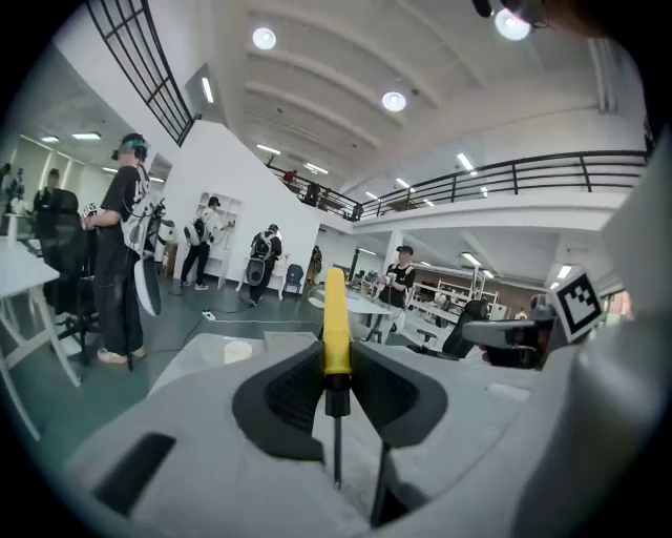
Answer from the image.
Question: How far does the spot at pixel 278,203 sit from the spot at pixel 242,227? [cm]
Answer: Around 102 cm.

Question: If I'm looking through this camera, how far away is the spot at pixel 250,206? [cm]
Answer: Around 321 cm.

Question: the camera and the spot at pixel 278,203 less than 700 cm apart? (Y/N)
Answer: Y.

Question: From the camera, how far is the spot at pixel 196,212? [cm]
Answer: Around 265 cm.

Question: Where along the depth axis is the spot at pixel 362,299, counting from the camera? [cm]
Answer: Around 219 cm.

